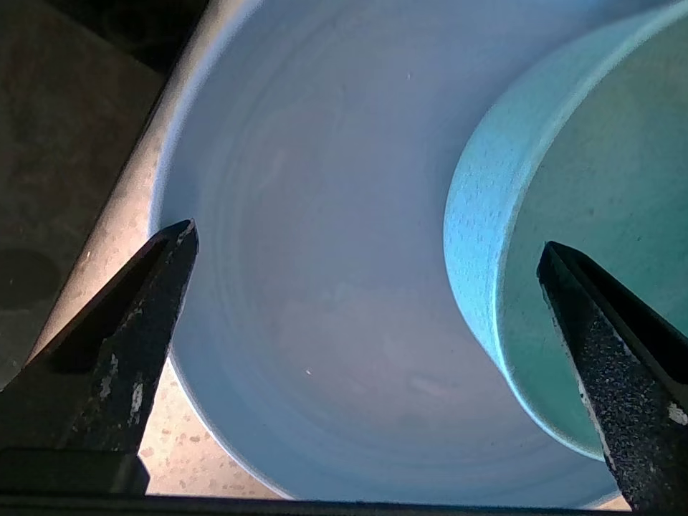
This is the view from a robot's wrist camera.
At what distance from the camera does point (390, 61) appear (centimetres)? Roughly 13.3 centimeters.
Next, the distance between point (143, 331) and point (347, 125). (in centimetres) It's about 8.4 centimeters.
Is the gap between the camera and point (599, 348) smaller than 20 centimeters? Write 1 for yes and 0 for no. 1
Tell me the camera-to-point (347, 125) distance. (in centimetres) About 13.9 centimeters from the camera.
